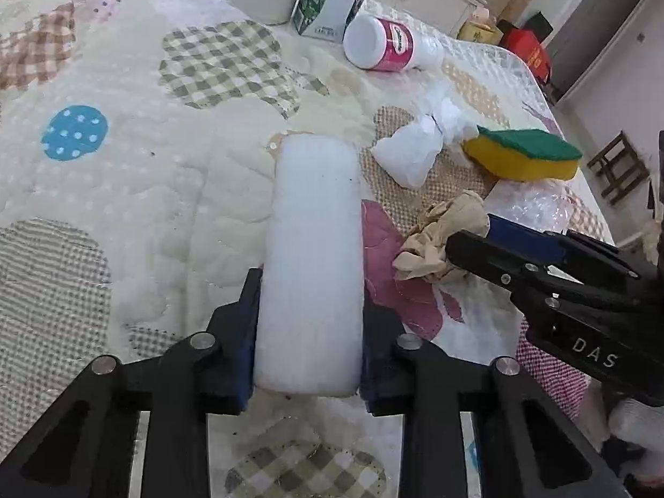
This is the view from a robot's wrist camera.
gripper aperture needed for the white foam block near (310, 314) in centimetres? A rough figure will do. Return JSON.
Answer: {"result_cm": 3}
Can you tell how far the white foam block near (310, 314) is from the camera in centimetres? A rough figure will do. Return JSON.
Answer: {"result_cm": 9}
